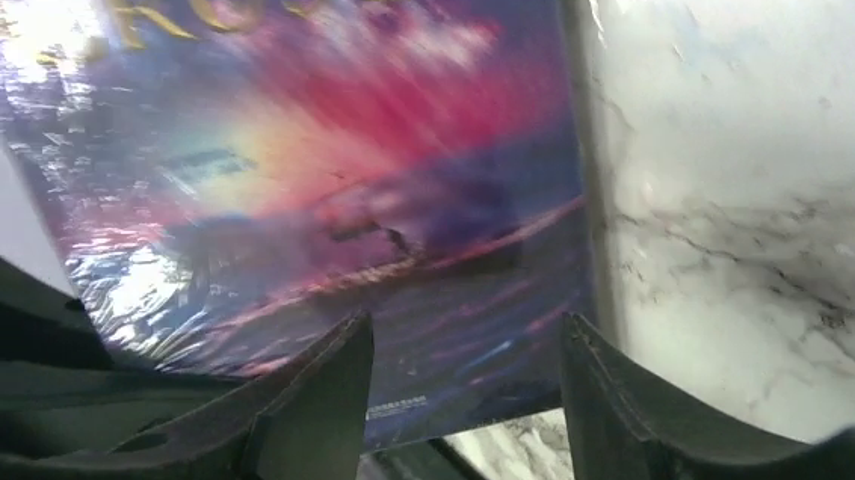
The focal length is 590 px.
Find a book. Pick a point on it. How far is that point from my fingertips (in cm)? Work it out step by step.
Where the fingertips would meet: at (464, 325), depth ≈ 14.9 cm
Book: at (287, 115), depth ≈ 15.2 cm
Forward = object depth − fingertip depth = 15.2 − 14.9 = 0.3 cm
Right of the fingertips ≈ -4.6 cm
Down from the fingertips ≈ -5.3 cm
Straight-line distance = √(forward² + right² + down²) = √(0.3² + (-4.6)² + (-5.3)²) = 7.0 cm
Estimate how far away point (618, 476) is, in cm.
7.5
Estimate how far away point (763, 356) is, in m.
0.153
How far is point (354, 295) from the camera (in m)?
0.173
